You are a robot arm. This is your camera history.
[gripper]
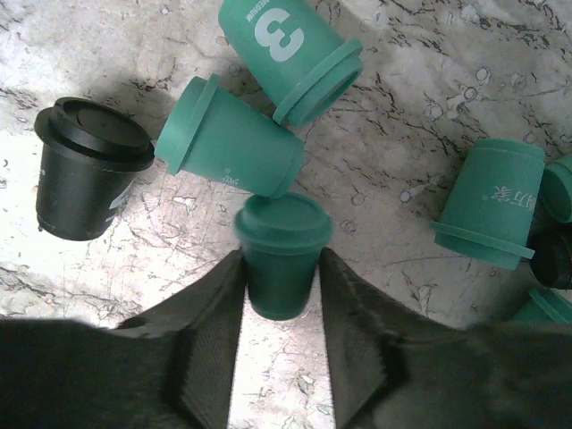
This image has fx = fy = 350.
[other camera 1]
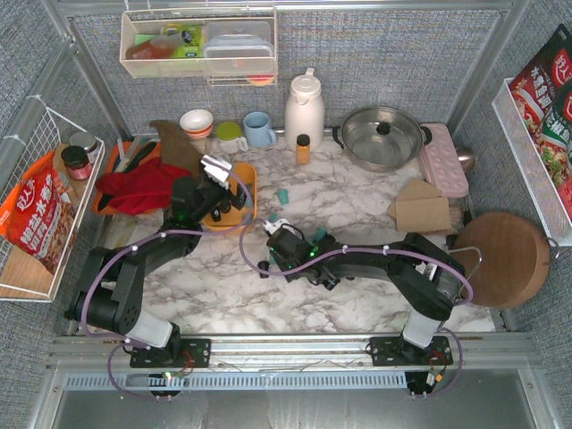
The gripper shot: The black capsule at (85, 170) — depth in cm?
roughly 10.7 cm
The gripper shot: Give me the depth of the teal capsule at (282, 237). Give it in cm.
roughly 12.0 cm
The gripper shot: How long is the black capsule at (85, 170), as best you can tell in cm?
roughly 4.8 cm
